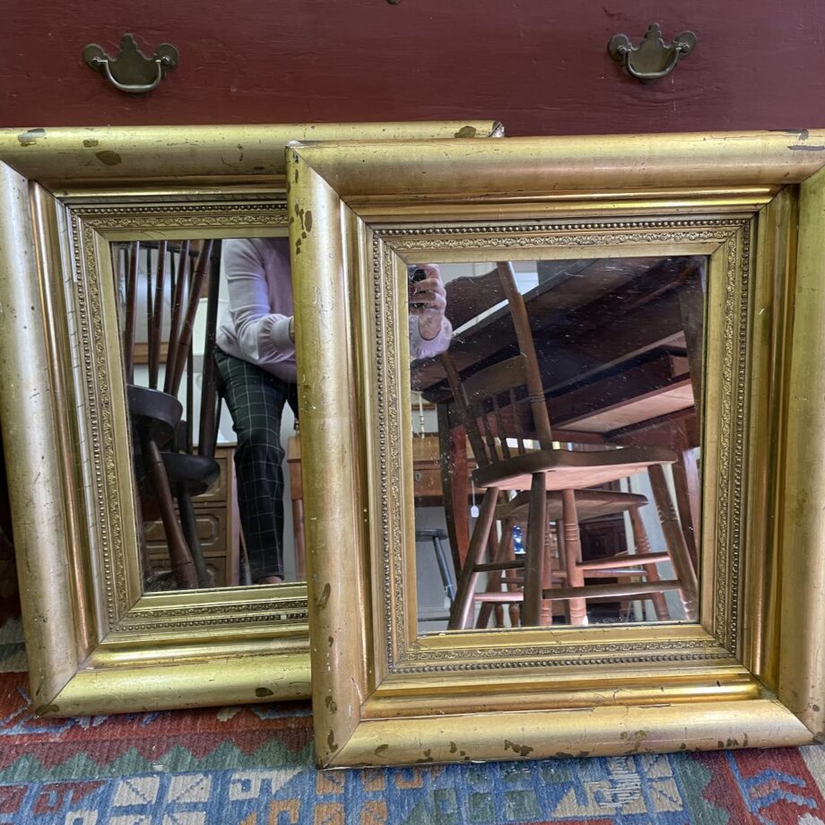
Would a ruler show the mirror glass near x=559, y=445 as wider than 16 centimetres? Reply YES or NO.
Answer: YES.
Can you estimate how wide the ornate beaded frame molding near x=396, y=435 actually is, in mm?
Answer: 326
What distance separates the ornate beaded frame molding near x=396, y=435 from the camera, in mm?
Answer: 911
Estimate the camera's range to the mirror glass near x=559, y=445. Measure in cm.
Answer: 93.4
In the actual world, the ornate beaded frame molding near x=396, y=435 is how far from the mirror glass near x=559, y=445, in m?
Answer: 0.149
